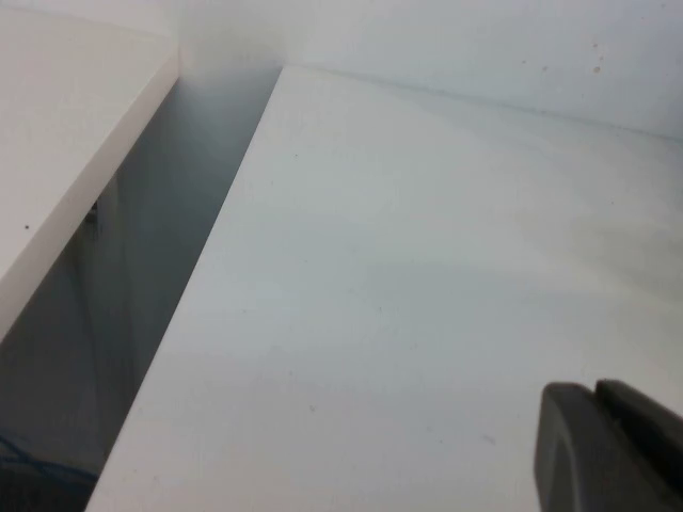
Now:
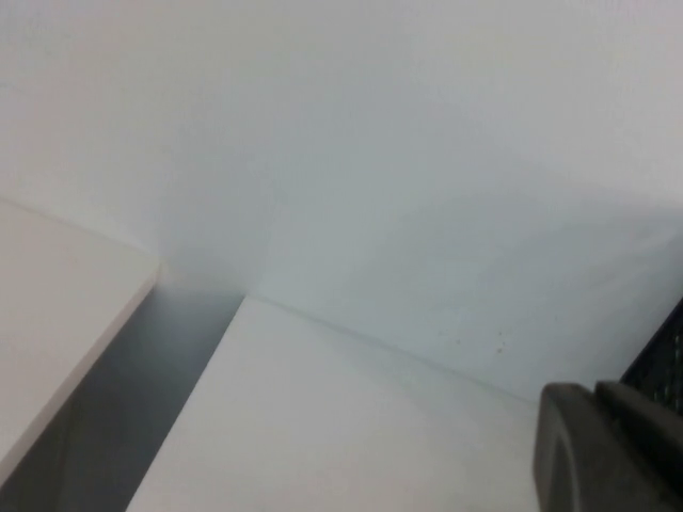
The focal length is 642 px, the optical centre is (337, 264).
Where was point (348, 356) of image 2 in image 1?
[417, 110]
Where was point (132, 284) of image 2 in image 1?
[151, 67]
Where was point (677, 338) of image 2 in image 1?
out of view
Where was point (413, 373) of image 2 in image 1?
[497, 118]
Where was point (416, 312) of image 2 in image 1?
[490, 40]
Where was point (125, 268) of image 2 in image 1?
[138, 54]
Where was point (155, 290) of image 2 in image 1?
[179, 85]
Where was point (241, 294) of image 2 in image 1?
[279, 65]
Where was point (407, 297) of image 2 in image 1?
[476, 21]
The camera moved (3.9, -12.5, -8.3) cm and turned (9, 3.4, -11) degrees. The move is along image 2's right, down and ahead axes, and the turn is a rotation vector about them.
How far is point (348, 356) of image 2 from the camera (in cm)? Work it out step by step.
In image 1: (417, 110)
Lens distortion: small
Corrected for the turn = (417, 110) rotated by (-9, -3.4, 11) degrees = (395, 227)
Parallax in y = 227 - 356 = -129 px
Pixels from centre = 227 - 264 = -37 px
Depth = (focal length · move down - pixels from centre · move ahead) / parallax = (642 · (-12.5) - (-37) · (-8.3)) / (-129) = (-8025 - 307.1) / (-129) = -8332.1 / (-129) = 64.6 cm
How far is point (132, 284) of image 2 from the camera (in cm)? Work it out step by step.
In image 1: (151, 67)
Lens distortion: small
Corrected for the turn = (151, 67) rotated by (-9, -3.4, 11) degrees = (148, 136)
Parallax in y = 136 - 284 = -148 px
Pixels from centre = 136 - 264 = -128 px
Depth = (focal length · move down - pixels from centre · move ahead) / parallax = (642 · (-12.5) - (-128) · (-8.3)) / (-148) = (-8025 - 1062.4) / (-148) = -9087.4 / (-148) = 61.4 cm
